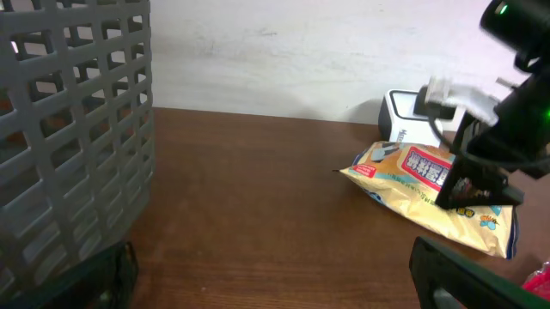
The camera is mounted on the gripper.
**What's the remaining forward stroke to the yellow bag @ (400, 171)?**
It's 25.9 centimetres.

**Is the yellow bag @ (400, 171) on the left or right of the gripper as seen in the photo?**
I'd say right.

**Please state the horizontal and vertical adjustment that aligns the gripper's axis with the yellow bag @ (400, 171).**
It's 16.8 centimetres right and 11.3 centimetres down.

